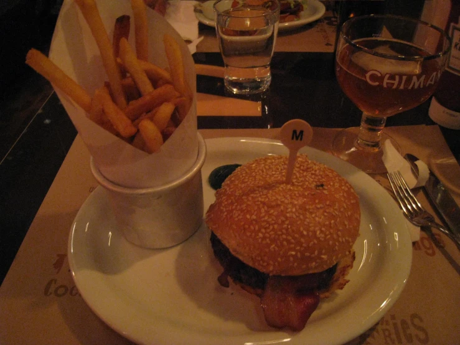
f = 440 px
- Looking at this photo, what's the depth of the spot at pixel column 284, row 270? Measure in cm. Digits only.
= 30.5
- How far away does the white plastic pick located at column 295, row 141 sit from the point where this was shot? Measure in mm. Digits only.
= 314
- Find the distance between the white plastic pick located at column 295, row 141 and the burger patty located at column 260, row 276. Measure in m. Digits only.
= 0.101
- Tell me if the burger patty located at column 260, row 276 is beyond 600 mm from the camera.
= nope
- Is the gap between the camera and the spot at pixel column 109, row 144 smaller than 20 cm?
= nope
